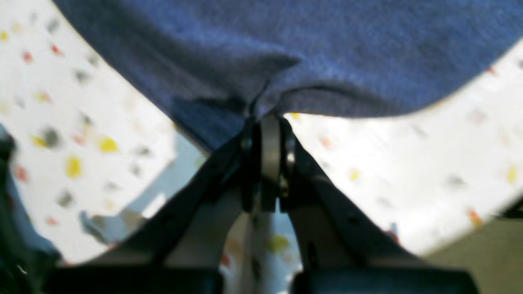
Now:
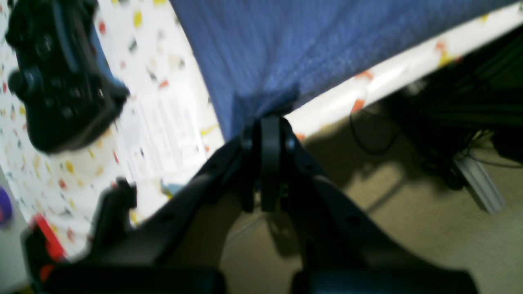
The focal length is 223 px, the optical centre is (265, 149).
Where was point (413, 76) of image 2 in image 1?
[457, 226]
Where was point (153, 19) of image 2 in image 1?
[54, 166]
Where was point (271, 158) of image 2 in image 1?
moved
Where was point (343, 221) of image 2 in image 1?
on the gripper
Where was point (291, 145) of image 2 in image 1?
on the gripper
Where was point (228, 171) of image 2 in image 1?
on the gripper
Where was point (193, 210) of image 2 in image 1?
on the gripper
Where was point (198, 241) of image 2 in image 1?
on the gripper
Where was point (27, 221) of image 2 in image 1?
out of view
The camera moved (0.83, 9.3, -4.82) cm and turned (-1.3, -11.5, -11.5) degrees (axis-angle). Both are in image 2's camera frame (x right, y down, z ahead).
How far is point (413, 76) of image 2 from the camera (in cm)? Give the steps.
Same point in image 1: (457, 226)
Lens distortion: small
With the camera's turn undone = (457, 226) rotated by (1.3, 11.5, 11.5) degrees = (524, 286)
Disparity in y = 286 - 76 = 210 px
Pixels from centre = 286 - 149 = 137 px
Depth = (focal length · move down - pixels from centre · move ahead) / disparity = (223 · 9.3 - 137 · (-4.82)) / 210 = (2073.9 - (-660.34)) / 210 = 2734.24 / 210 = 13.0 cm
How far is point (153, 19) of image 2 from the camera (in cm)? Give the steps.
Same point in image 1: (54, 166)
Lens distortion: small
With the camera's turn undone = (54, 166) rotated by (1.3, 11.5, 11.5) degrees = (127, 127)
Disparity in y = 127 - 19 = 108 px
Pixels from centre = 127 - 149 = -22 px
Depth = (focal length · move down - pixels from centre · move ahead) / disparity = (223 · 9.3 - (-22) · (-4.82)) / 108 = (2073.9 - 106.04) / 108 = 1967.86 / 108 = 18.2 cm
